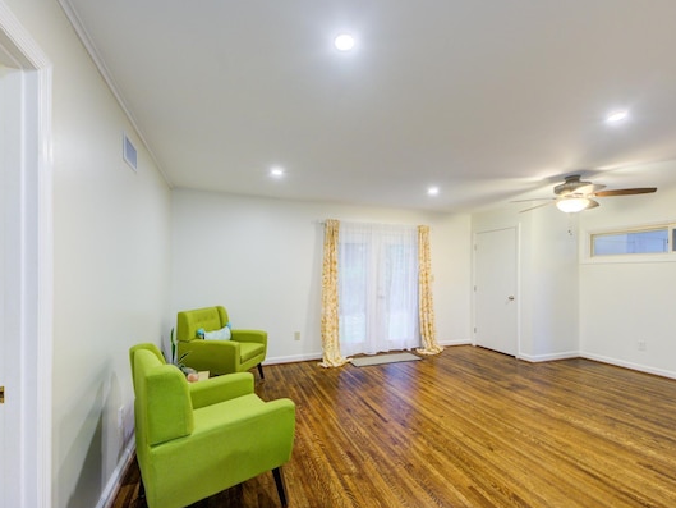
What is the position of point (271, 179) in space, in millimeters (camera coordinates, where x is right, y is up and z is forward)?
(-753, 859, 3900)

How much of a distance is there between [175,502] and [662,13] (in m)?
3.02

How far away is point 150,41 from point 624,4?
204 centimetres

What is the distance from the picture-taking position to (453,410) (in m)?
3.14

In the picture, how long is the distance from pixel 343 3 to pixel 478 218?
202 inches

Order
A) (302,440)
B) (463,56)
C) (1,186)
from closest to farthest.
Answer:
(1,186), (463,56), (302,440)

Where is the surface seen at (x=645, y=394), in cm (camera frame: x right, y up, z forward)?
(345, -157, 338)

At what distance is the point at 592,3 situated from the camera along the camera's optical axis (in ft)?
4.03

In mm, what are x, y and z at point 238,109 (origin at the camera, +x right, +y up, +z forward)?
(-649, 956, 2248)

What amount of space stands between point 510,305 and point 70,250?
537cm

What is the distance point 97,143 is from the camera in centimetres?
186

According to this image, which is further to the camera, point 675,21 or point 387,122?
point 387,122

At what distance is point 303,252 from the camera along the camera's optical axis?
4.98 meters

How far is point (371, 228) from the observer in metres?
5.21

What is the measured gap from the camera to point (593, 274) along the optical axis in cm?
476

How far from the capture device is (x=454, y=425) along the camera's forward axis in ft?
9.28

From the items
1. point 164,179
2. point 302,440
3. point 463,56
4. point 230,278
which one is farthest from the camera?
point 230,278

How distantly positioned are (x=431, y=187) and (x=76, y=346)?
3.64m

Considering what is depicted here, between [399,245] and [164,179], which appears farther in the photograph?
[399,245]

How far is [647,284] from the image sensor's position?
4.09 metres

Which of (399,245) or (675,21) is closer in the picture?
(675,21)

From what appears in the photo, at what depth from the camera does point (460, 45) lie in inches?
59.4

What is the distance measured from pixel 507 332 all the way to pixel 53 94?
5.70 metres
